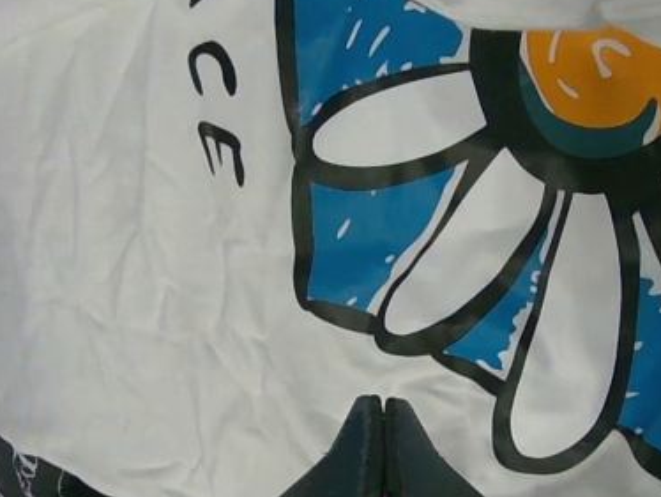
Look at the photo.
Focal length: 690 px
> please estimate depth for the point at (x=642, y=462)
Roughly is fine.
19 cm.
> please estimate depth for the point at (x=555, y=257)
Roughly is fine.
19 cm.
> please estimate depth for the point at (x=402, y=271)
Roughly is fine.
22 cm.
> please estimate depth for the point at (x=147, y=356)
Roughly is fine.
32 cm.
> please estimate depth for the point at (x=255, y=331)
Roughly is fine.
27 cm.
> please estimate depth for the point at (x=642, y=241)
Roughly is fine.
18 cm.
